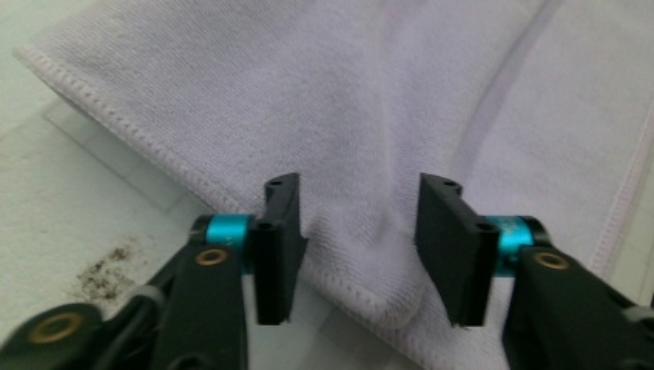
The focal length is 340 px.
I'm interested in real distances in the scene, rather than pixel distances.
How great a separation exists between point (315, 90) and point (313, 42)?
0.032 metres

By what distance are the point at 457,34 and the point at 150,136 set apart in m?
0.156

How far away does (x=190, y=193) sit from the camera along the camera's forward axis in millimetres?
118

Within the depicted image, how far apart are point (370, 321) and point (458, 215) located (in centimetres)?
4.0

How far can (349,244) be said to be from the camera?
0.106m

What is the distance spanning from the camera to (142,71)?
0.418 ft

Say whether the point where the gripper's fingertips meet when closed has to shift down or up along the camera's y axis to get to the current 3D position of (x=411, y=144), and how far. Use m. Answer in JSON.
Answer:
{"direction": "up", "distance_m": 0.025}

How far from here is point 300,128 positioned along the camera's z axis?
135 millimetres

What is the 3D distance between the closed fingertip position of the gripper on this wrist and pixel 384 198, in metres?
0.015

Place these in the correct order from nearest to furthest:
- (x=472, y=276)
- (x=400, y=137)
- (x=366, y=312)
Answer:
(x=472, y=276)
(x=366, y=312)
(x=400, y=137)

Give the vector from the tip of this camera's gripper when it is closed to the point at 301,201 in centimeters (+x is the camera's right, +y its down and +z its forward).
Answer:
(-1.8, -0.2, 0.0)

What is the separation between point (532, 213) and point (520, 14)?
0.381 ft

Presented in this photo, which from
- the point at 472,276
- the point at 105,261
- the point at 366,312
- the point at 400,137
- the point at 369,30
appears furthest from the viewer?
the point at 369,30

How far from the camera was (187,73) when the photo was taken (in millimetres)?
136

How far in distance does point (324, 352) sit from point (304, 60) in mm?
124

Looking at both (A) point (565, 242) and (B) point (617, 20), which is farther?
(B) point (617, 20)

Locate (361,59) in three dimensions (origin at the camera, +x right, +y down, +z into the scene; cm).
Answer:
(1.7, -6.1, 16.1)

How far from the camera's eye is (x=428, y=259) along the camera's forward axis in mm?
96

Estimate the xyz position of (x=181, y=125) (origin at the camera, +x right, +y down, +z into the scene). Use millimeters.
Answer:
(-53, -22, 122)

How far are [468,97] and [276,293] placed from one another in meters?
0.135

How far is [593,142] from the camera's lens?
15.5 centimetres

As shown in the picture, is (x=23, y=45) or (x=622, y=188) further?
(x=622, y=188)

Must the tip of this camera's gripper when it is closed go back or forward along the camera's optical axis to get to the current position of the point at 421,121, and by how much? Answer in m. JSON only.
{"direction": "forward", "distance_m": 0.037}

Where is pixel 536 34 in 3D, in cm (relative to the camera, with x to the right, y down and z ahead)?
(11.3, -8.1, 17.9)

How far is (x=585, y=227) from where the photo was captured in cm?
13.8

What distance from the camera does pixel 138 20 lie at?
13.5 cm

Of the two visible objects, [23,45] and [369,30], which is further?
[369,30]
